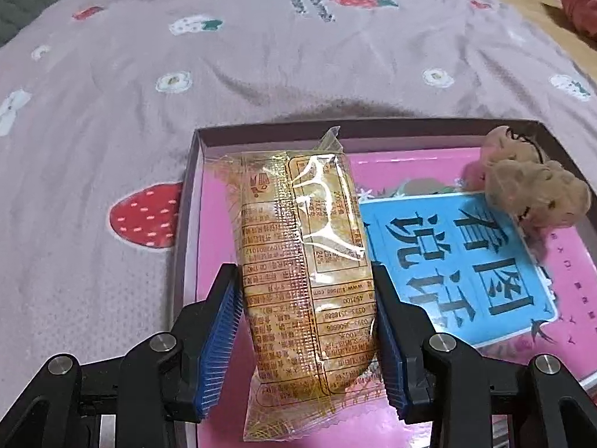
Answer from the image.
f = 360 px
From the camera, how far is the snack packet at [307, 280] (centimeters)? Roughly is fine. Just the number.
10
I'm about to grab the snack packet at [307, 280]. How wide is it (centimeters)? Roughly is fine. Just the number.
4
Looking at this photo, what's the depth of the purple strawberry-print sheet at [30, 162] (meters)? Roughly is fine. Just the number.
0.25
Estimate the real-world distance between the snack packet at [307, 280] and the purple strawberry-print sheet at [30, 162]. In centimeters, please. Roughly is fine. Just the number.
29
